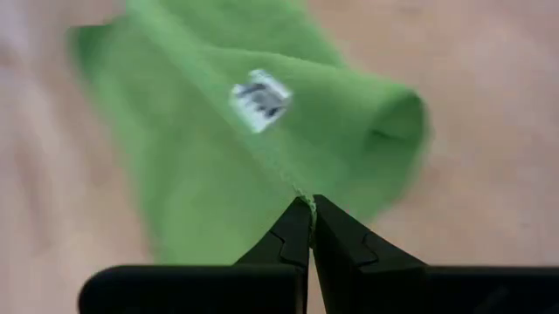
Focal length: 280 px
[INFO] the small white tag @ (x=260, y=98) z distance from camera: 7.9 inches
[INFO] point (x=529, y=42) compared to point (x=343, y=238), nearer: Point (x=343, y=238)
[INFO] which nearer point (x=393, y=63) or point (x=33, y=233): Point (x=393, y=63)
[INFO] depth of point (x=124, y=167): 9.1 inches
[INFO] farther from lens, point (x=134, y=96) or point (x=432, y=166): Point (x=134, y=96)
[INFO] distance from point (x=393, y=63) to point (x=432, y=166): 3.0 inches
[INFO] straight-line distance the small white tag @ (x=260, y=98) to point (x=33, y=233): 8.7 inches
